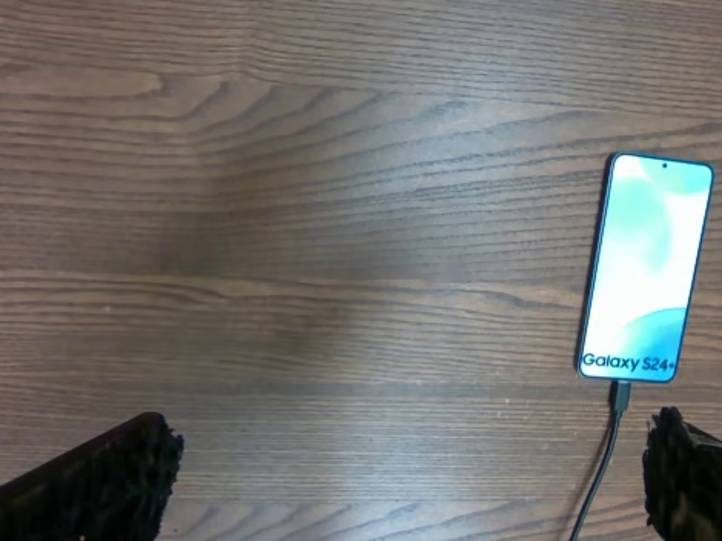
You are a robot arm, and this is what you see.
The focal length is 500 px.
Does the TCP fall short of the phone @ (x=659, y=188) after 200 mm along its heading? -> yes
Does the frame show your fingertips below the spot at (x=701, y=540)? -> no
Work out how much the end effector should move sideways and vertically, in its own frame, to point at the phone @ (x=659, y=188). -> right: 6.5 in; down: 1.1 in
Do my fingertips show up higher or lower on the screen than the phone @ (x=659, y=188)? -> lower
